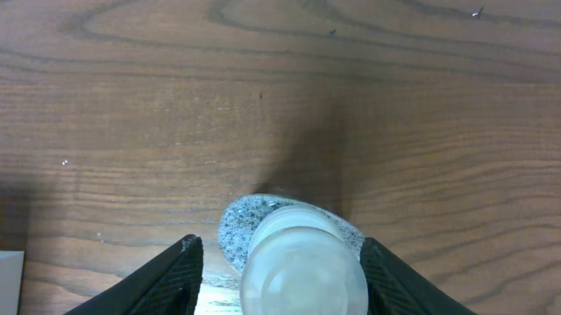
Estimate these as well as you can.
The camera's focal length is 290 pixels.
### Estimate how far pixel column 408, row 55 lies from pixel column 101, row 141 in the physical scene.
28.2 centimeters

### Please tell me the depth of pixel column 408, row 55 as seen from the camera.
24.8 centimeters

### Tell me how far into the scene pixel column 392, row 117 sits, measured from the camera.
24.3 centimeters

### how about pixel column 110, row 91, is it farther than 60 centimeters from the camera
No

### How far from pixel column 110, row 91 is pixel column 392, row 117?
25.1 centimeters

